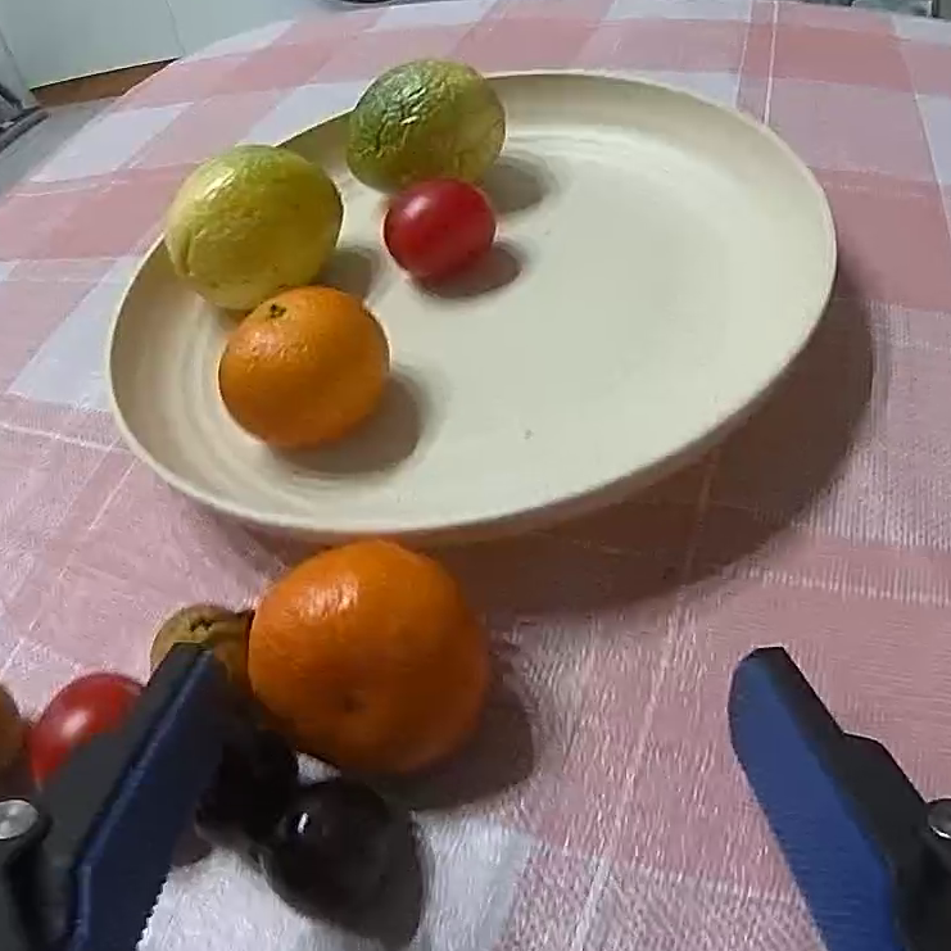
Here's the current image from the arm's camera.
Counting objects from the left edge of the photo, would the yellow fruit at (256, 225) be counted before the small tomato at (438, 229)?
A: yes B: no
Answer: A
If the yellow fruit at (256, 225) drifted to the right in the image and the small tomato at (438, 229) didn't move, would the two get closer horizontally?
A: no B: yes
Answer: B
After a quarter turn to the left, which edge would the cream plate at (634, 293) be closer to, the bottom or top?
A: bottom B: top
Answer: B
